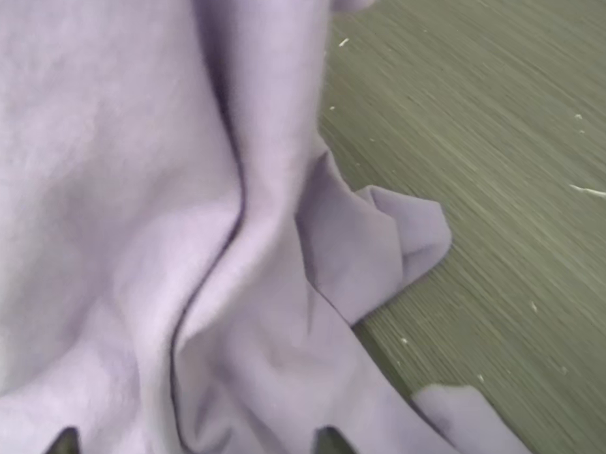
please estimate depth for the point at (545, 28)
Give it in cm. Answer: about 37.7 cm
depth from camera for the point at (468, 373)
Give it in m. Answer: about 0.245 m
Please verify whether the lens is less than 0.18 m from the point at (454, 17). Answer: nope
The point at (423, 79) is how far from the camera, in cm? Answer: about 34.3 cm
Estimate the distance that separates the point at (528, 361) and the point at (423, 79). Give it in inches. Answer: about 7.4 in
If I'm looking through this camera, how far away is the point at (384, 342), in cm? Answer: about 24.7 cm
